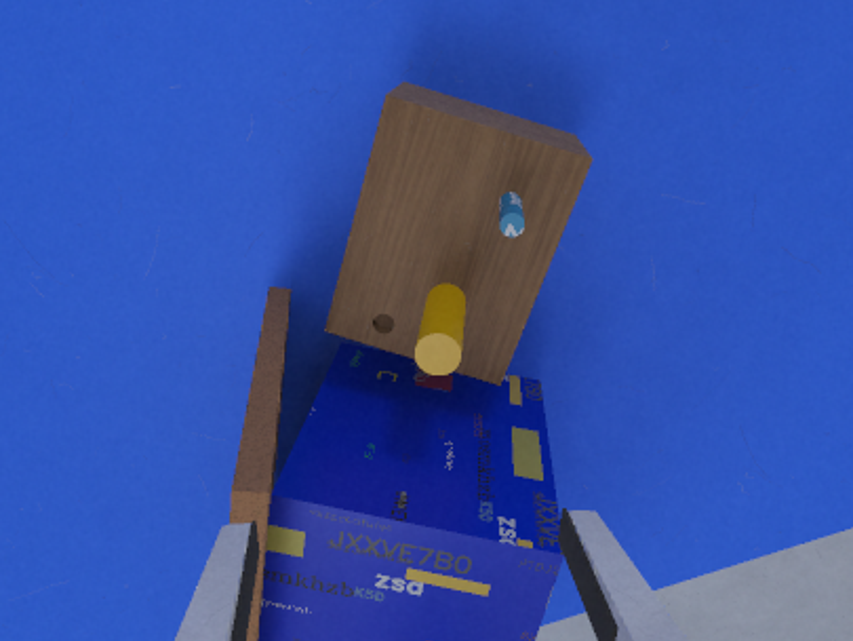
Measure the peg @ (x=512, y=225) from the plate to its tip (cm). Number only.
3
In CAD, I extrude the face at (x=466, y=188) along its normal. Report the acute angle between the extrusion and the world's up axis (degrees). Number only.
0
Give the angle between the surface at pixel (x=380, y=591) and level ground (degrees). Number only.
0
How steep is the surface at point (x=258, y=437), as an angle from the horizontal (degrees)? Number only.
90
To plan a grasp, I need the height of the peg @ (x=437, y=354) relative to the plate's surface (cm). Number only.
5
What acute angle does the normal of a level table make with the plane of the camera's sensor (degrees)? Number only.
67
